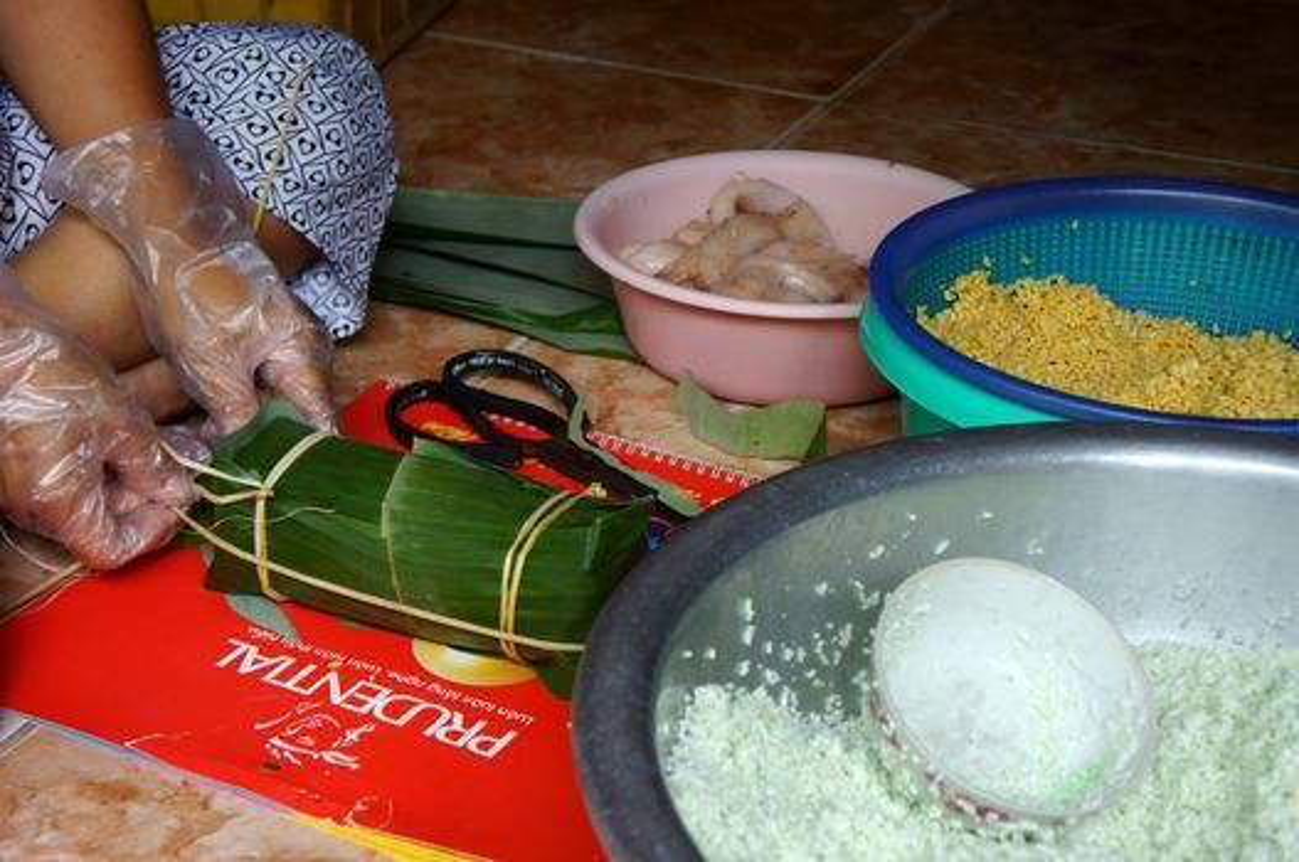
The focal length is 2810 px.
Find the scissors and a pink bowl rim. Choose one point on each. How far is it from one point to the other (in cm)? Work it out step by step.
Scissors: at (513, 410), depth ~ 140.7 cm
Pink bowl rim: at (748, 161), depth ~ 159.9 cm
Offset in the image plane ~ 19.0 cm
Depth offset = 159.9 - 140.7 = 19.2 cm
Distance = sqrt(offset in the image plane**2 + depth offset**2) = sqrt(19.0**2 + 19.2**2) = 27.0 cm
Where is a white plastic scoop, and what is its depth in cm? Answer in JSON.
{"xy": [1011, 693], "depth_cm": 107.9}
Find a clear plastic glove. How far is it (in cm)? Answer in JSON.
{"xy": [200, 269], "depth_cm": 134.5}
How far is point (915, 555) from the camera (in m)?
1.104
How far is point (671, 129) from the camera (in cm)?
191.3
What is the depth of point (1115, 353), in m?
1.363
